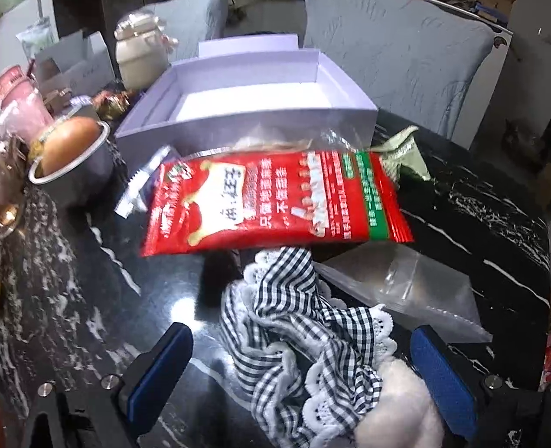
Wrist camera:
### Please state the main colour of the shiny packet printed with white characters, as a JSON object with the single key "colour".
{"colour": "red"}

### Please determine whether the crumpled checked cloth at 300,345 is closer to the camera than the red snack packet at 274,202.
yes

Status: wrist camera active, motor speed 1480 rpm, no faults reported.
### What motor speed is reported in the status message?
The reported motor speed is 1480 rpm.

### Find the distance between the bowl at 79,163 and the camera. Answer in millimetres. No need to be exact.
179 mm

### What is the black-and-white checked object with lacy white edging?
A ruffled gingham fabric item

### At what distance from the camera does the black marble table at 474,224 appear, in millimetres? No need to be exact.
188 mm

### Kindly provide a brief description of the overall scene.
Several items are gathered on a dark, glossy tabletop with pale veining, including an open box, a printed packet, a clear plastic bag and a piece of patterned fabric. Two gripper fingers reach in from the bottom of the view, and padded grey seating is visible behind the table.

